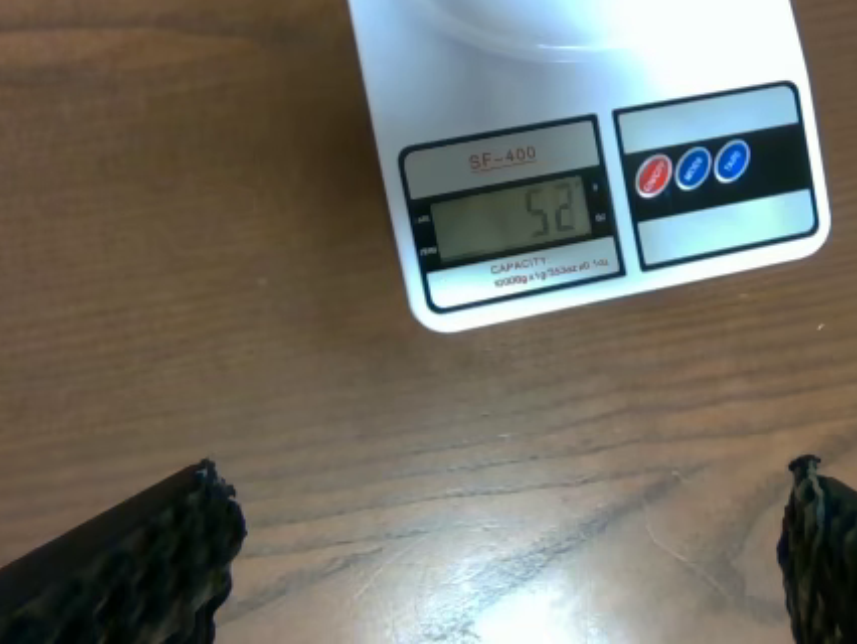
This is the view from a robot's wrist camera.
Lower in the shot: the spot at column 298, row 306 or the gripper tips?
In the shot, the gripper tips appear lower than the spot at column 298, row 306.
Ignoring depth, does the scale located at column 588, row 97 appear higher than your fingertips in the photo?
Yes.
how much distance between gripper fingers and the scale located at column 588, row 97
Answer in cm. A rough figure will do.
16 cm in a straight line.
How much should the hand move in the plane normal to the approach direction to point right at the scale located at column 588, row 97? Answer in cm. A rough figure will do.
The gripper should go 2 cm right and 3 cm up.
